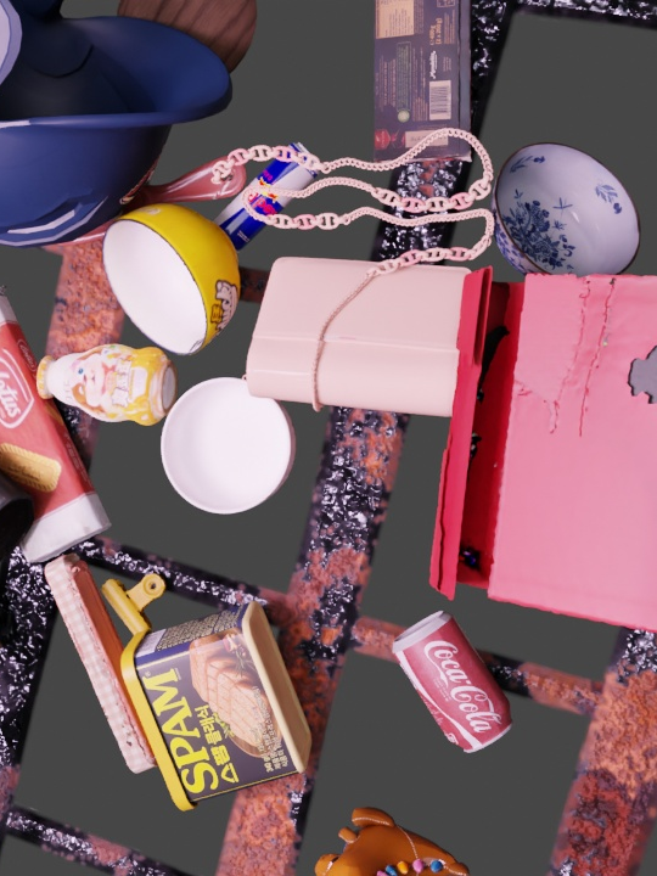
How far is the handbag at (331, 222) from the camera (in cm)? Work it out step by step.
Edges: (216, 161), (321, 408)
Physical span ≈ 18.8 cm
Span in pixels = sqrt((321 - 216)^2 + (408 - 161)^2) = 268 px
Focal length ≈ 1120 px
Depth = focal length * physical span / span in pixels = 1120 * 18.8 / 268 = 78.6 cm
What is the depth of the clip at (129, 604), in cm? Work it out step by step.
Edges: (100, 589), (165, 589)
Physical span ≈ 5.3 cm
Span in pixels = 165 - 100 = 65 px
Depth = focal length * physical span / span in pixels = 1120 * 5.3 / 65 = 91.3 cm
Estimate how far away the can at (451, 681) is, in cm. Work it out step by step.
Edges: (416, 622), (493, 743)
Physical span ≈ 10.8 cm
Span in pixels = sqrt((493 - 416)^2 + (743 - 622)^2) = 143 px
Depth = focal length * physical span / span in pixels = 1120 * 10.8 / 143 = 84.6 cm
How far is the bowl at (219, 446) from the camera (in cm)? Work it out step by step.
Edges: (228, 377), (228, 515)
Physical span ≈ 10.8 cm
Span in pixels = 515 - 377 = 138 px
Depth = focal length * physical span / span in pixels = 1120 * 10.8 / 138 = 87.7 cm
